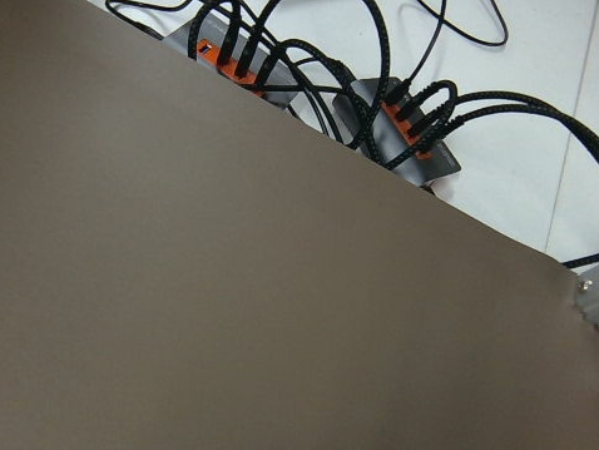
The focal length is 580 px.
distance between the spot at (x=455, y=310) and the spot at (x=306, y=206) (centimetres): 10.2
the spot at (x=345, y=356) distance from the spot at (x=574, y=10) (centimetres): 51.6
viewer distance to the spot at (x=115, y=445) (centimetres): 24.3
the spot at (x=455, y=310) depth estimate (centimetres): 33.1
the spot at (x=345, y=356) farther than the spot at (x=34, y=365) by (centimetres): 5.0
